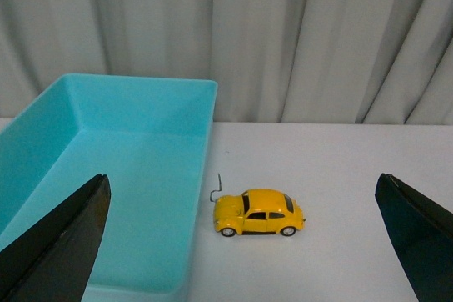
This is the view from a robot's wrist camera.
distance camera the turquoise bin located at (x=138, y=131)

From where the picture was taken, the turquoise bin located at (x=138, y=131) is about 54.8 centimeters away.

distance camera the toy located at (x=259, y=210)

From where the picture was taken, the toy located at (x=259, y=210) is about 37.0 centimeters away.

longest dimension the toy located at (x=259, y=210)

At its longest, the toy located at (x=259, y=210) measures roughly 10.2 centimeters.

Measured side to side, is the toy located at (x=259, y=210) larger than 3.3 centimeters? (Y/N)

Y.

